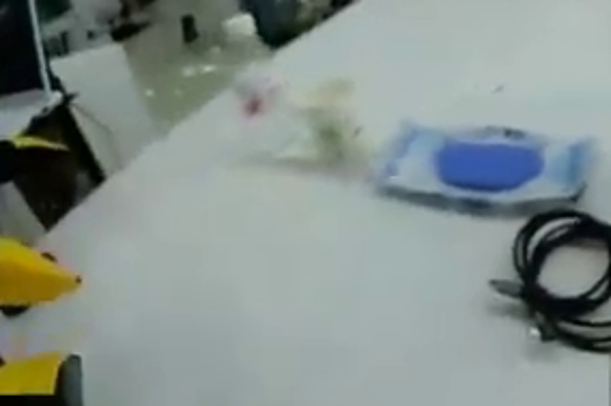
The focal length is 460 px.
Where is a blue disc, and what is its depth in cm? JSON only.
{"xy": [470, 166], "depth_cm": 42.7}
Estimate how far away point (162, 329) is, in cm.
35.6
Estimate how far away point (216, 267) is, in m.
0.411
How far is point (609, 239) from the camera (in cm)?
29.4
